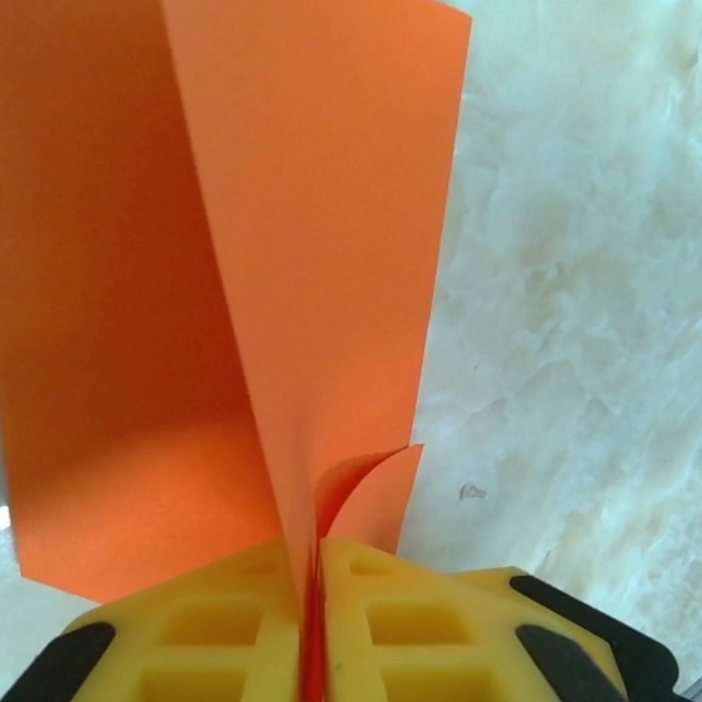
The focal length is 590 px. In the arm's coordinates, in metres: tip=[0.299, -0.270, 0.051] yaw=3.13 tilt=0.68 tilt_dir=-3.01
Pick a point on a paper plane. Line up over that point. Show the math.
Paper plane: pixel (217, 257)
Going straight down, the gripper lands at: (217, 477)
Error right in the picture ≈ 0.005 m
Error up in the picture ≈ 0.043 m
Picture right, in the arm's axes = (cos(yaw), sin(yaw)) = (cos(3.13), sin(3.13)) = (-1.000, 0.012)
Picture up, in the arm's axes = (-sin(yaw), cos(yaw)) = (-0.012, -1.000)
Move = error right × picture right + error up × picture up = 0.005 × (-1.000, 0.012) + 0.043 × (-0.012, -1.000) = (-0.006, -0.043) m
Goal = tip + move = (0.299, -0.270) + (-0.006, -0.043) = (0.293, -0.313) m
Length of the move = √((-0.006)² + (-0.043)²) = 0.043 m
Lined up before the move (within 0.02 m)? 0.043 ≥ 0.02, so no
